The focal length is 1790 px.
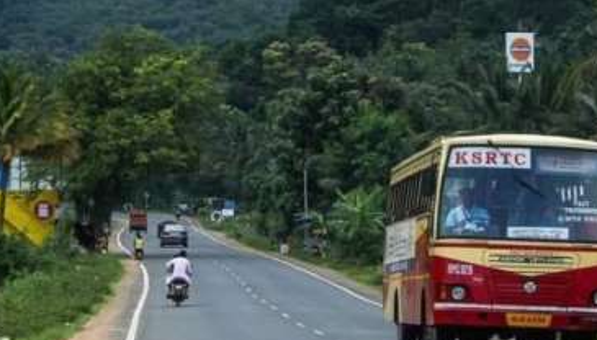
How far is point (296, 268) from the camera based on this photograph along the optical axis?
7248 centimetres

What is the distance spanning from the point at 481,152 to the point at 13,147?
44.5 meters

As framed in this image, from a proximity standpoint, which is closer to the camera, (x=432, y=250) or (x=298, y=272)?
(x=432, y=250)

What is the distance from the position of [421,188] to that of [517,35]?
126 feet

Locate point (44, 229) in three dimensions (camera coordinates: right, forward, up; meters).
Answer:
(-11.31, 80.06, -2.66)

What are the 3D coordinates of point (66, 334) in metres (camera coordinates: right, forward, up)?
(-4.38, 33.90, -3.10)

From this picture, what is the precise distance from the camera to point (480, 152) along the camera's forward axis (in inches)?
901

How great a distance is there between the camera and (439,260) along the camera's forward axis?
2264cm

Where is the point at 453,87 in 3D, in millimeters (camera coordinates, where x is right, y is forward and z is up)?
(6442, 73962, 3423)

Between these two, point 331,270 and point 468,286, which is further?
point 331,270

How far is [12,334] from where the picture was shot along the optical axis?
32693mm

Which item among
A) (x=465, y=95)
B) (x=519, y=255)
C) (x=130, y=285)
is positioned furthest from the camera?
(x=465, y=95)

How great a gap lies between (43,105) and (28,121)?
1.65m

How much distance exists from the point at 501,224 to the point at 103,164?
55.2m

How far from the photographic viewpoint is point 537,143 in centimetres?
2295

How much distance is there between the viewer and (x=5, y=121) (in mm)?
65406

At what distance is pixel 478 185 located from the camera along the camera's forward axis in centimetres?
2276

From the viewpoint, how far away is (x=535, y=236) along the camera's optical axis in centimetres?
2255

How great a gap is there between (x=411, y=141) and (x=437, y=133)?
254 centimetres

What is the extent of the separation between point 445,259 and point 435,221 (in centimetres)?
50

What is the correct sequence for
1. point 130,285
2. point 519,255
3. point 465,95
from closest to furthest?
point 519,255 → point 130,285 → point 465,95

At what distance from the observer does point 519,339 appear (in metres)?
25.1

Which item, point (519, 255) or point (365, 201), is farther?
point (365, 201)
